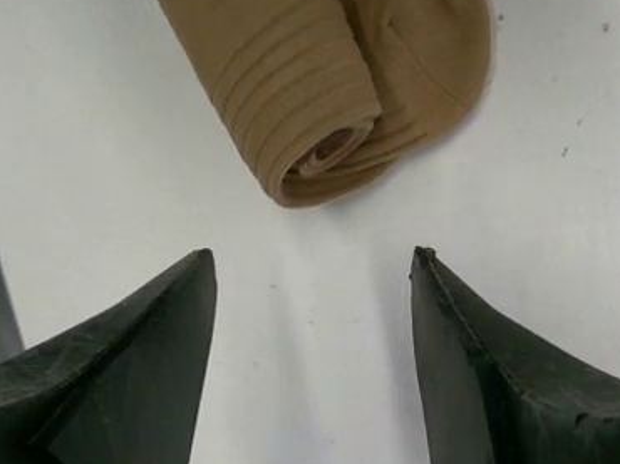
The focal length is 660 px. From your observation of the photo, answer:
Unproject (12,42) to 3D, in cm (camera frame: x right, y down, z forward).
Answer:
(-11.0, -7.0, 24.2)

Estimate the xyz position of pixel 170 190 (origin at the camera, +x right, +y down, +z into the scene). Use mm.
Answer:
(-51, -15, 241)

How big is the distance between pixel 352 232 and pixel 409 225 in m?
0.020

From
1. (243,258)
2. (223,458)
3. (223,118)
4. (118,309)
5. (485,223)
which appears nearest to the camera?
(118,309)

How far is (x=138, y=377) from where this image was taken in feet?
0.324

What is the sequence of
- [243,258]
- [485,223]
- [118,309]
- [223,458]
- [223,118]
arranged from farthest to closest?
[223,458] > [243,258] > [485,223] > [223,118] > [118,309]

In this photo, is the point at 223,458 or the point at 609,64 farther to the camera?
the point at 223,458

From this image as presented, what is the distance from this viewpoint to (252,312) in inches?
9.67

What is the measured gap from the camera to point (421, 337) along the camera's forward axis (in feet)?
0.441

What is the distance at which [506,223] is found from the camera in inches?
8.47

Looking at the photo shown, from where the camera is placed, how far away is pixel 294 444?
0.255 metres

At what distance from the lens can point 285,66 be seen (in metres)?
0.175

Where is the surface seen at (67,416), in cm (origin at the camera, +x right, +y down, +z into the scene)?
(-2.6, 2.0, 7.4)

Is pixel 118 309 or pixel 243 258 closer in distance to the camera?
pixel 118 309

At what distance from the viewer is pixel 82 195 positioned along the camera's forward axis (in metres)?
0.250

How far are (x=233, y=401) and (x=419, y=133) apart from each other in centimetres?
12.6

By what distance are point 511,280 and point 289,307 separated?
0.079 m

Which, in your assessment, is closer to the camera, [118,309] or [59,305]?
[118,309]

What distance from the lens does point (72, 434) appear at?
0.075 metres

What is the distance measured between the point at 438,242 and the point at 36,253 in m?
0.156

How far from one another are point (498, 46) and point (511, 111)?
2.1 cm

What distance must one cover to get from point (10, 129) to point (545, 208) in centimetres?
19.7

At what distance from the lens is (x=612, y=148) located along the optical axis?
0.202m
